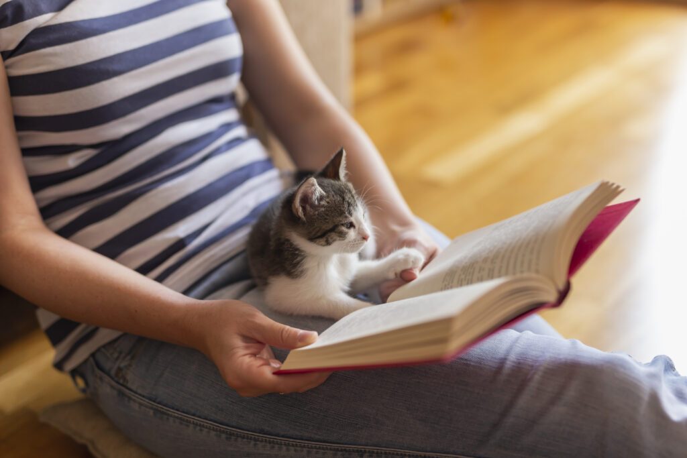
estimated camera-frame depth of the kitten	0.85 m.
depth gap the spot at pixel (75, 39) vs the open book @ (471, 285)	0.16 m.
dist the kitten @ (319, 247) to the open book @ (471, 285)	0.18 m.
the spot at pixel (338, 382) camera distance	0.81 m.
